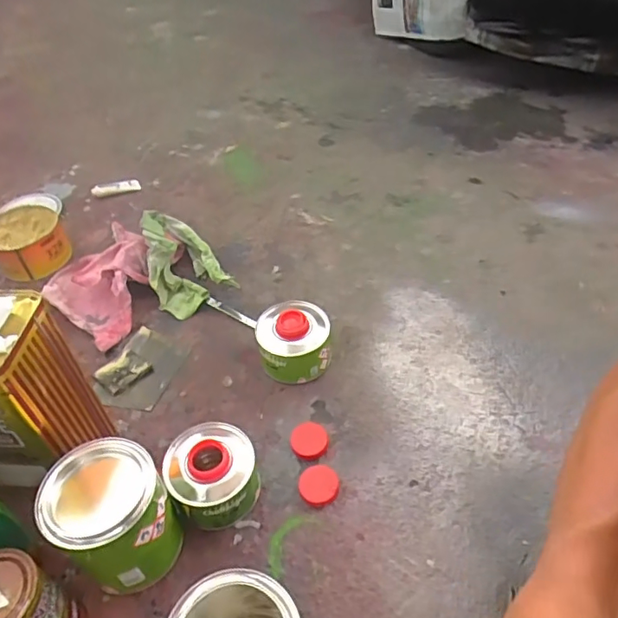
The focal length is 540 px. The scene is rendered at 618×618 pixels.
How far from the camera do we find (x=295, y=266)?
0.922 m

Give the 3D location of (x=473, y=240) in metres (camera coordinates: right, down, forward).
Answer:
(0.286, -0.120, 0.936)

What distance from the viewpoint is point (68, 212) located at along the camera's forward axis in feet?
3.667

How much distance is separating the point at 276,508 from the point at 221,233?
55.9 centimetres

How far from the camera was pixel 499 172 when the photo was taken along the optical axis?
1.111 meters

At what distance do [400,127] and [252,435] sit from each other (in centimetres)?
87.1

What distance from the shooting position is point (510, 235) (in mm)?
939

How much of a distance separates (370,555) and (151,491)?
240 mm

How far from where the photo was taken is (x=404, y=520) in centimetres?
59.6

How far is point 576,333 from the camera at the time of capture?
770 millimetres

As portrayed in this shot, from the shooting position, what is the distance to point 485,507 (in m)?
0.599

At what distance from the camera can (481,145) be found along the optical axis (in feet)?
3.833

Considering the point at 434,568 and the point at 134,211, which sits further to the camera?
the point at 134,211

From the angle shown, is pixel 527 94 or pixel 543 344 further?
pixel 527 94

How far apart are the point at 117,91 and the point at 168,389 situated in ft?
3.639

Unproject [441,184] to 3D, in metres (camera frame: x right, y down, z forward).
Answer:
(0.268, -0.250, 1.080)

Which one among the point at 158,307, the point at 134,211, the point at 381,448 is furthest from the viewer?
the point at 134,211

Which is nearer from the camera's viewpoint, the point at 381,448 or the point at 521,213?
the point at 381,448

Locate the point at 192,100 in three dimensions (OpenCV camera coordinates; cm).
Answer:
(-32.5, -58.1, 149.7)

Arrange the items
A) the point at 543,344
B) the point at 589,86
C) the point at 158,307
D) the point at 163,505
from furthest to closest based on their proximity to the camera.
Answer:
the point at 589,86, the point at 158,307, the point at 543,344, the point at 163,505

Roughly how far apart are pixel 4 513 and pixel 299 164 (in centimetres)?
85.4

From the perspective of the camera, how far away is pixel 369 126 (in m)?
1.285

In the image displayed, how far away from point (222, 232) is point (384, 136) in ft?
1.557
